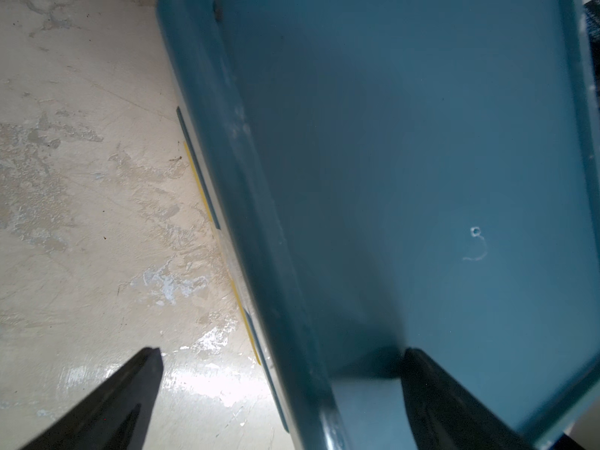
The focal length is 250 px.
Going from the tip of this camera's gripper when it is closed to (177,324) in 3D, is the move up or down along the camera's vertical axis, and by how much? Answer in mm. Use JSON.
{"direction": "down", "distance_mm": 51}

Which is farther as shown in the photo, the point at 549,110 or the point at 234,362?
the point at 234,362

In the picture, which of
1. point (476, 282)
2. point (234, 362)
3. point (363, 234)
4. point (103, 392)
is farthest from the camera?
point (234, 362)

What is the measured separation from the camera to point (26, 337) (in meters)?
0.21

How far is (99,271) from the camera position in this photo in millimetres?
238

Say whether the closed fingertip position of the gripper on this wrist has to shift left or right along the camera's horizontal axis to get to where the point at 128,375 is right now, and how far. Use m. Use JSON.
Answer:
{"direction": "left", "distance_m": 0.045}

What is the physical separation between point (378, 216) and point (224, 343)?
255 millimetres

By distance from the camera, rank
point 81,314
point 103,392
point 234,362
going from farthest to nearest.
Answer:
point 234,362 > point 81,314 > point 103,392

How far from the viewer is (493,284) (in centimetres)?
11.7

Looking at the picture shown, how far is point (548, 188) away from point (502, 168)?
32mm

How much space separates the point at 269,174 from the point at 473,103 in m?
0.10

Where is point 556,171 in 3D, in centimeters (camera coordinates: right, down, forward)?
(12.4, -2.5, 12.9)

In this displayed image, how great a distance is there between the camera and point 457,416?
0.08 metres

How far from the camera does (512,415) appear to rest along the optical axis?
4.78 inches

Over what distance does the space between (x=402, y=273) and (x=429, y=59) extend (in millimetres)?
79

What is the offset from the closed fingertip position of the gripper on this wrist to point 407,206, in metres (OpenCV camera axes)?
(0.047, -0.055, 0.004)

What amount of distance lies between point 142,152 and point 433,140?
0.26 metres

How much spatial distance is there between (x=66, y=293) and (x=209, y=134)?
0.872 feet

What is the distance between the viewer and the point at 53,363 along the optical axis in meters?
0.22

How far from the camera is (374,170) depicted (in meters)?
0.09

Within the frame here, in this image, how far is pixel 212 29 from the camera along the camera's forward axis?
6.5cm

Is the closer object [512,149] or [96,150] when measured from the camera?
[512,149]

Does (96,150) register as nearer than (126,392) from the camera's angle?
No

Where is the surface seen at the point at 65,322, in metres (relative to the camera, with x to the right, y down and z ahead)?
(-0.220, 0.086, 0.225)

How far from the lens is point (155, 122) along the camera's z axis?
9.94 inches

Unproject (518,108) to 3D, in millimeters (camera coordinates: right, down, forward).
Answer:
(99, -50, 120)

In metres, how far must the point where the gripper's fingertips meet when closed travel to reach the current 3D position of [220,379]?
0.23
